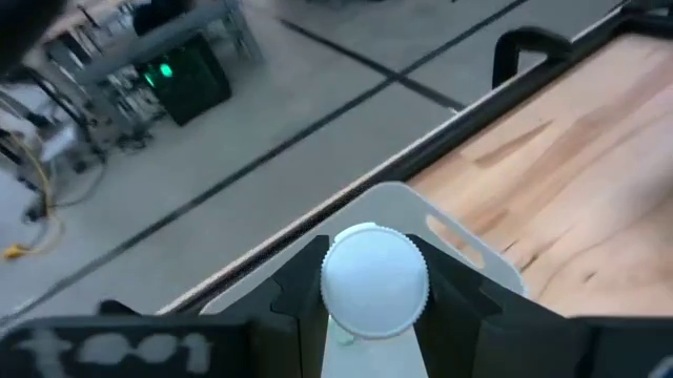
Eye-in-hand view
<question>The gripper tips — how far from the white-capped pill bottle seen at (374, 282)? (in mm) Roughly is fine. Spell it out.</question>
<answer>Thirty millimetres</answer>
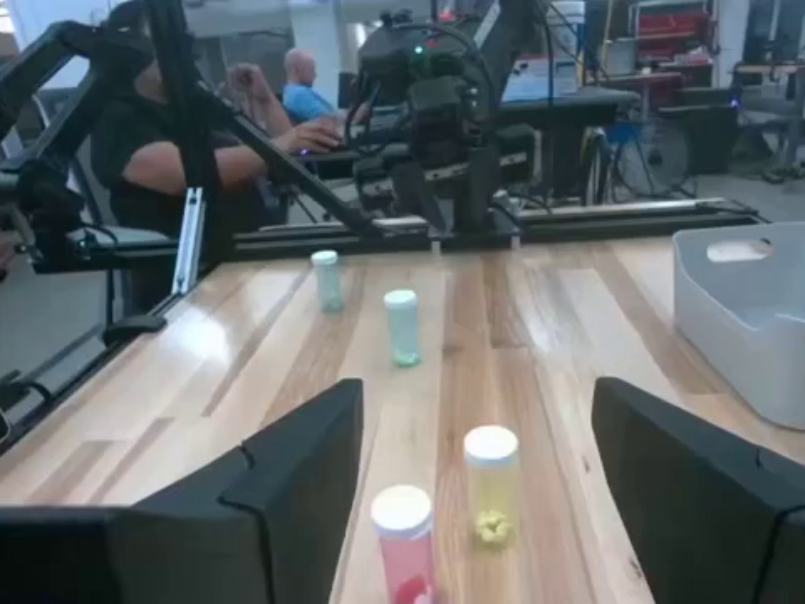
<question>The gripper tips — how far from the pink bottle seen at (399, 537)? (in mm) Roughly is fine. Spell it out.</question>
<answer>One hundred forty-four millimetres</answer>
